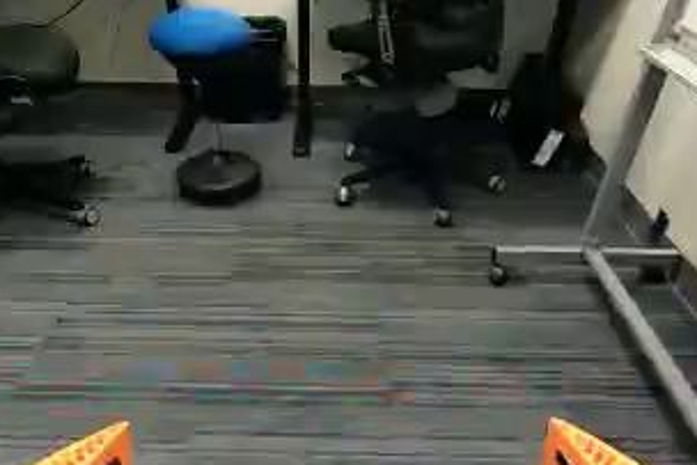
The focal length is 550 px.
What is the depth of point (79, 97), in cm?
282.7
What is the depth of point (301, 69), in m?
2.388
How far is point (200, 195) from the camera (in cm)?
202.7
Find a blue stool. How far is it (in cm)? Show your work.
Location: (205, 42)
Edges: (201, 7), (208, 202)
Size in pixels = sqrt((208 - 201)^2 + (202 - 7)^2) = 195 px
Actual size: about 60.6 cm
Distance = focal length * actual size / size in pixels = 550 * 60.6 / 195 = 170.9 cm
